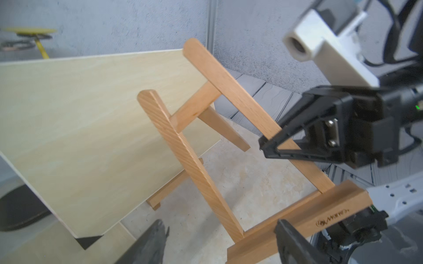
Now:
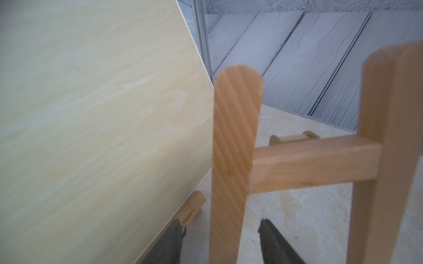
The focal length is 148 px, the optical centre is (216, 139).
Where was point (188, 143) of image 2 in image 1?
[199, 135]
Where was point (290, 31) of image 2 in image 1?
[258, 88]
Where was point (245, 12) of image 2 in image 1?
[235, 71]
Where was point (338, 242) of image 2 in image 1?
[261, 191]
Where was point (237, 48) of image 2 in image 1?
hidden
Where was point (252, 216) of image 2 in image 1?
[225, 177]
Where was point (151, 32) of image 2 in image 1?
[196, 87]
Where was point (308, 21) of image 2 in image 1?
[268, 86]
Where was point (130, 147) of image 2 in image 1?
hidden
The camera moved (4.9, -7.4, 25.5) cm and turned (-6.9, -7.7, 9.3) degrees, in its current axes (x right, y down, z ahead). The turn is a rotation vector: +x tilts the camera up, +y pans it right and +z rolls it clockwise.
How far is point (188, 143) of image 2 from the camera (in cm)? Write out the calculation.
Match in image 1: (199, 135)
Lens distortion: small
Without the rotation = (199, 135) rotated by (6.9, 7.7, -9.3) degrees = (217, 118)
Parallax in x = 217 − 188 = 29 px
Pixels from centre = 217 − 216 = 1 px
Depth = (focal length × move right − pixels from centre × move ahead) ÷ parallax = (148 × 4.9 − 1 × 25.5) ÷ 29 = (725.2 − 25.5) ÷ 29 = 699.7 ÷ 29 = 24.1 cm
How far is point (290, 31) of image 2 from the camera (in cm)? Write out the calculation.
Match in image 1: (258, 88)
Lens distortion: small, but non-square pixels can throw off triangulation
Estimated depth ≈ 42.5 cm
